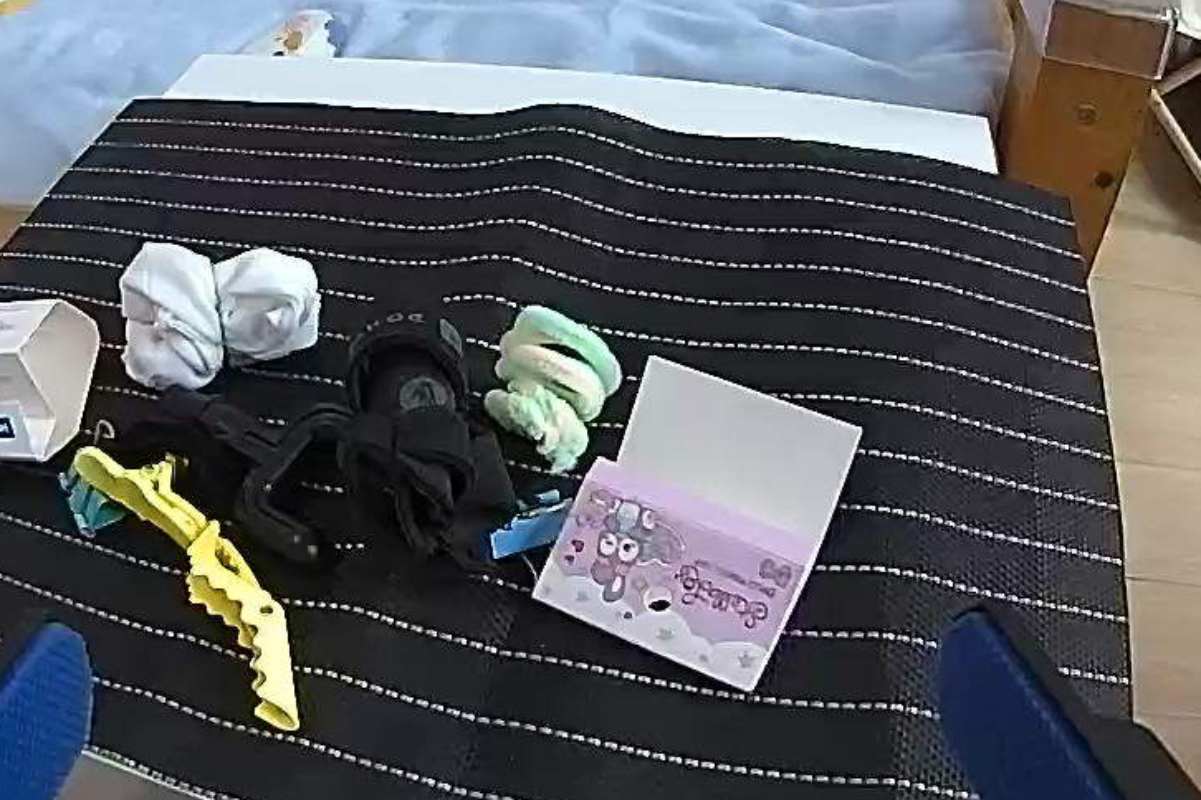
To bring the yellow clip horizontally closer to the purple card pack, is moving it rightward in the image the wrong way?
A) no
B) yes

A

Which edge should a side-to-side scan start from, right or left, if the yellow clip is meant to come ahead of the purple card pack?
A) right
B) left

B

